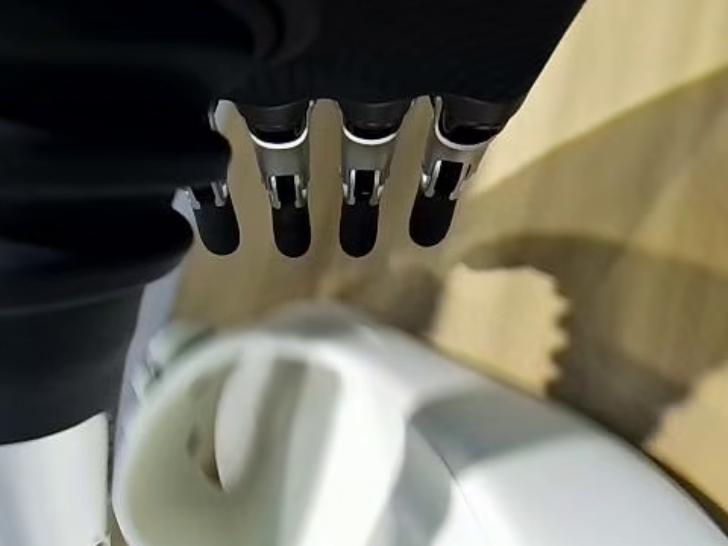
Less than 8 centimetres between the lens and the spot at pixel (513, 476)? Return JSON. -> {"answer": false}
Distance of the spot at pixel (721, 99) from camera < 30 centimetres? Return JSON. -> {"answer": true}
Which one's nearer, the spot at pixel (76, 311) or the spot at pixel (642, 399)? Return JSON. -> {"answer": "spot at pixel (76, 311)"}
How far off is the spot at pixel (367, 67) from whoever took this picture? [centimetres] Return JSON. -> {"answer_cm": 7.6}
